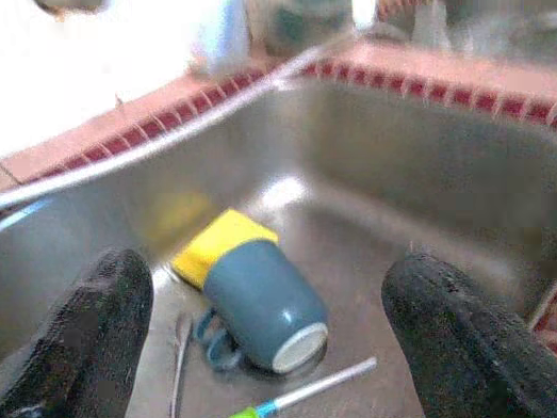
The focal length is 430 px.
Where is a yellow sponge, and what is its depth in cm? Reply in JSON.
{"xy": [232, 228], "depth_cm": 46.3}
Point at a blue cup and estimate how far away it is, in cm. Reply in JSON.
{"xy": [271, 310], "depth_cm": 34.7}
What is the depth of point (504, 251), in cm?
39.1
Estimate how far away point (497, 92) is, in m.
0.348
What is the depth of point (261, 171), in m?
0.487
